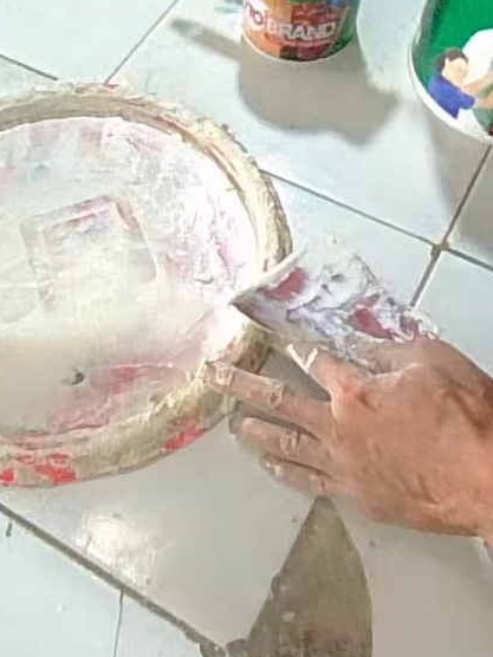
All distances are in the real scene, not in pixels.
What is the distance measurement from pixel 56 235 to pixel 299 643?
308mm

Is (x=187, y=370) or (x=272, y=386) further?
(x=187, y=370)

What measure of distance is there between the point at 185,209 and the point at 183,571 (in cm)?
25.0

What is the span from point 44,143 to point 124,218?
0.317 feet

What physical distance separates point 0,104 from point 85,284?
168 mm

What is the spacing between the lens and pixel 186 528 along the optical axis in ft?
1.491

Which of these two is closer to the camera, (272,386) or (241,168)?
(272,386)

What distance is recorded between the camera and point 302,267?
448mm

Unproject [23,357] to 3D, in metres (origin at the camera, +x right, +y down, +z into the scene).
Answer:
(-0.149, 0.019, 0.439)

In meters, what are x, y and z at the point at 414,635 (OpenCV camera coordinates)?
(0.090, 0.166, 0.382)

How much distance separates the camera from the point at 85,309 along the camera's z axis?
45.9cm

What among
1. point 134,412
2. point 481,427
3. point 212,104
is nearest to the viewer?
point 481,427

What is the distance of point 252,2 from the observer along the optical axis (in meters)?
0.529

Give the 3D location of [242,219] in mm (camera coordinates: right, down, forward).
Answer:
(-3, -80, 487)

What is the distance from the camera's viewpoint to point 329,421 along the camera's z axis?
377 millimetres

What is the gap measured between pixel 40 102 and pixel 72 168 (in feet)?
0.205

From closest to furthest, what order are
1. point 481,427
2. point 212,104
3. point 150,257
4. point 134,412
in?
point 481,427 → point 134,412 → point 150,257 → point 212,104

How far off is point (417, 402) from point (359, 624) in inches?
5.30

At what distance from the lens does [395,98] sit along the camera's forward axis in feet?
1.814

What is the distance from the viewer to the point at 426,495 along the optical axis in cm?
34.3

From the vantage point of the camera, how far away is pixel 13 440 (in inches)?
15.81

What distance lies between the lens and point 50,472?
399mm

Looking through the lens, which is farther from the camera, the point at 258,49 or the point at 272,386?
the point at 258,49
